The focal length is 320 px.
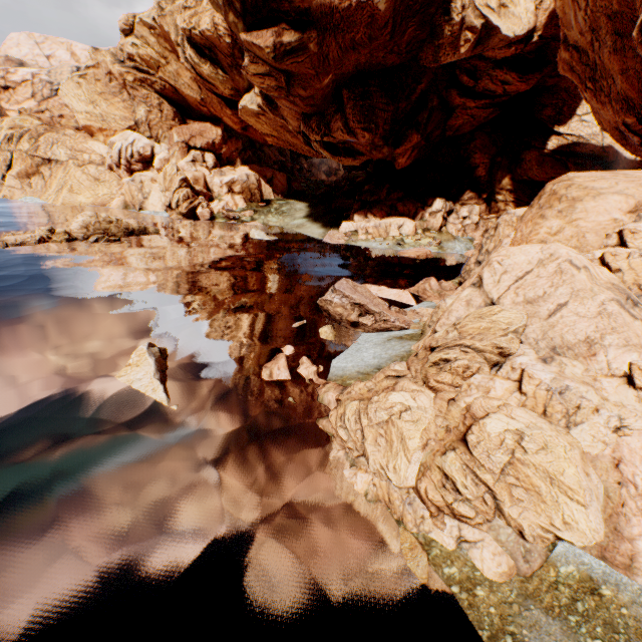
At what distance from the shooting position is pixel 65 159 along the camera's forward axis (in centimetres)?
6438

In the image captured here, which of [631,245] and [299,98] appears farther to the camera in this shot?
[299,98]

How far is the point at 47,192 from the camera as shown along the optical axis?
61.9 m

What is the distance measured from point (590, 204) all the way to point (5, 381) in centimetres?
2114

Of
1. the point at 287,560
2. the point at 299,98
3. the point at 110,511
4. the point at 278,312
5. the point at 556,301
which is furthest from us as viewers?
the point at 299,98

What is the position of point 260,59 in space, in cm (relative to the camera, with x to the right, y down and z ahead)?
(-597, -2572, 3159)

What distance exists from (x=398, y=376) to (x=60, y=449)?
9.58 meters

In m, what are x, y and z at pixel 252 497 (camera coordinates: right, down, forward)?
(-1.67, 4.28, 7.81)

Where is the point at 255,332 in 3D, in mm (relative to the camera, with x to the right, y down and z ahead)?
(-3336, 586, 16297)

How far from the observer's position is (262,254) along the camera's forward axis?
33438 millimetres

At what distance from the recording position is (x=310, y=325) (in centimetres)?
1761

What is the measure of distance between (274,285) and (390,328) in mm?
10558

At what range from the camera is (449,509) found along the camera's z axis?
262 inches

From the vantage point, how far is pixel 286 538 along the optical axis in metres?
6.98

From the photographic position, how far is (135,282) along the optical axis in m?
22.1

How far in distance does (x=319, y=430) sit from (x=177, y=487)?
419cm

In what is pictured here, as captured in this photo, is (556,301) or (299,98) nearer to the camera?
(556,301)

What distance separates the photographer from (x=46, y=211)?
49938 mm

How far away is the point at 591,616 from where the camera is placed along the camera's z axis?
569cm

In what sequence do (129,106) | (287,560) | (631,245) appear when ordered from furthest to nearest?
(129,106) > (631,245) > (287,560)

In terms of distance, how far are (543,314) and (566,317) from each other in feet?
1.63

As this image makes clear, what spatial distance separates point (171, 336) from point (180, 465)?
8084mm

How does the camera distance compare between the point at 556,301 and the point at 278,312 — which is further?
the point at 278,312
